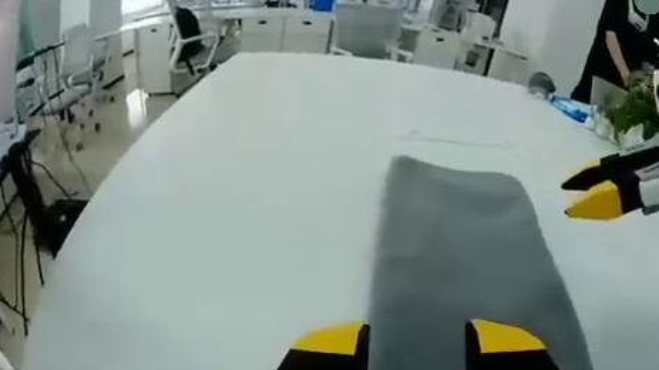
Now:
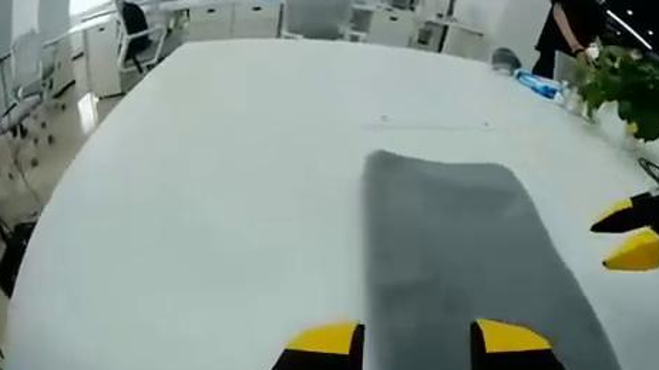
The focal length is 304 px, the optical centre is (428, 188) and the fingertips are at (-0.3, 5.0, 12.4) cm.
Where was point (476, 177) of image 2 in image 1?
[483, 183]
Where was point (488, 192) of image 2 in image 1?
[492, 197]
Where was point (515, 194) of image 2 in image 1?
[517, 199]
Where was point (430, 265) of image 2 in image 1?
[435, 264]
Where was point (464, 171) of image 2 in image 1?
[474, 178]
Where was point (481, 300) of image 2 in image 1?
[476, 300]
